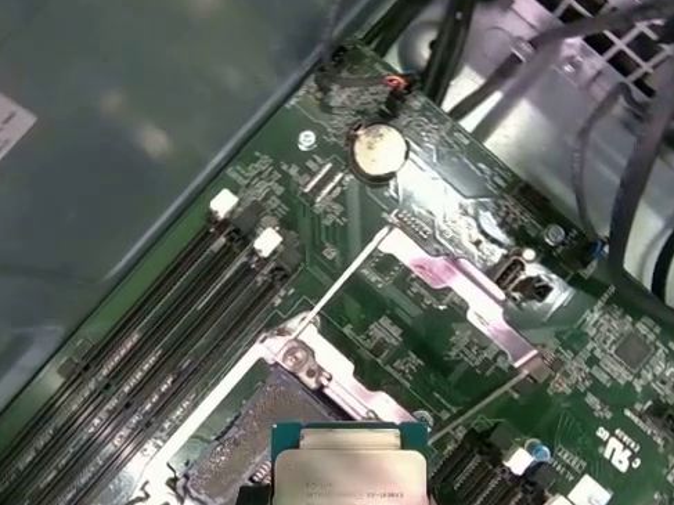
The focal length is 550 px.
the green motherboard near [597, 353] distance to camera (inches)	8.2
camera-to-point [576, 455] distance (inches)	8.0
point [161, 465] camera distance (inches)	7.6
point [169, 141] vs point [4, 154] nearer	point [4, 154]
